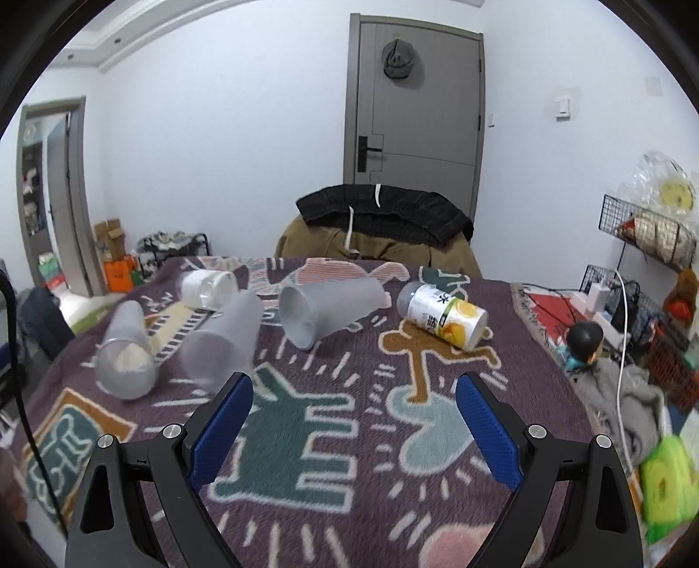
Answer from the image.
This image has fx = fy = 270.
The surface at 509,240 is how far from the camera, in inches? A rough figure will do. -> approx. 46 inches
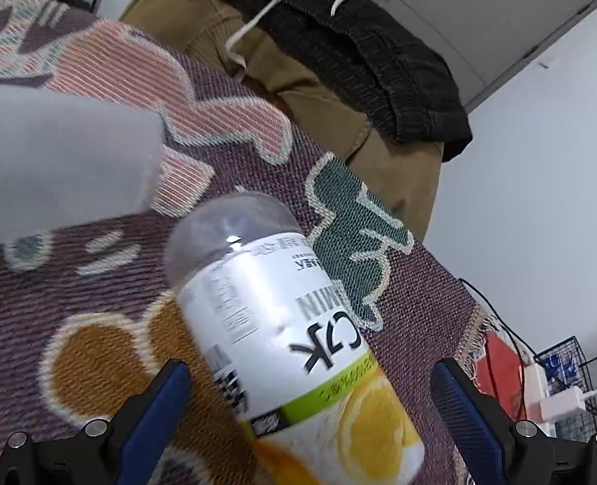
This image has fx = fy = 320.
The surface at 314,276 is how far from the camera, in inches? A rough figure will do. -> approx. 4 inches
